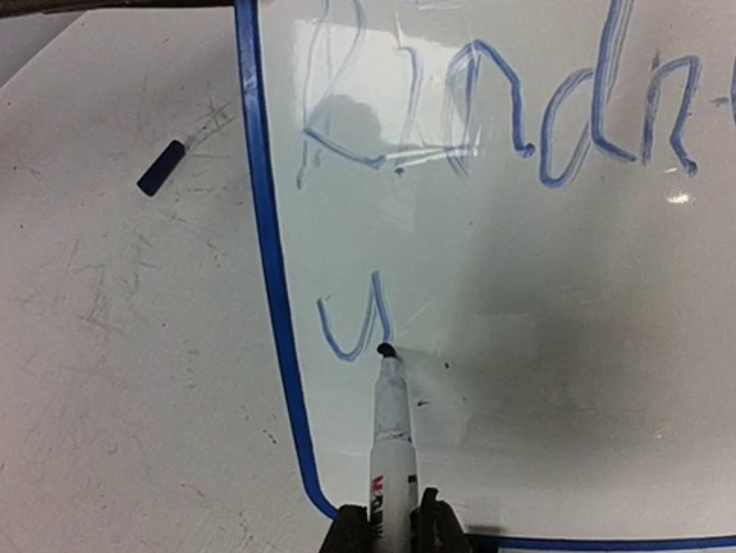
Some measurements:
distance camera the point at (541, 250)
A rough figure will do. Depth: 12 centimetres.
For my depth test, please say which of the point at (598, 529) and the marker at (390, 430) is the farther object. The point at (598, 529) is farther.
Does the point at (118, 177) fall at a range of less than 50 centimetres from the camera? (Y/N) Y
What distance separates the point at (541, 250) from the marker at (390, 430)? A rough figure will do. It comes to 5 centimetres.
